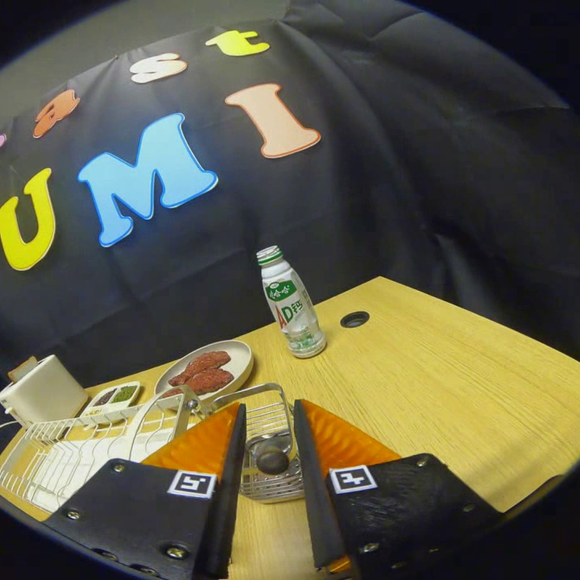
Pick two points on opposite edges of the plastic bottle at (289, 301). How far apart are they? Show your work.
Actual size ≈ 6.2 cm
Edge pixels: (270, 310), (308, 294)
Apparent size = √((308 − 270)² + (310 − 294)²) = 41 px
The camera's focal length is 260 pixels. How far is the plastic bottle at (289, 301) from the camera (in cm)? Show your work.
Depth = focal length × actual size / apparent size = 260 × 6.2 / 41 = 39.3 cm
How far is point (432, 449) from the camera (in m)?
0.15
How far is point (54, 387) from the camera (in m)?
0.44
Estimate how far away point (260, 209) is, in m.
0.59
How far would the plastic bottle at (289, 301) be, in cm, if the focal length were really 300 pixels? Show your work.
Depth = focal length × actual size / apparent size = 300 × 6.2 / 41 = 45.4 cm
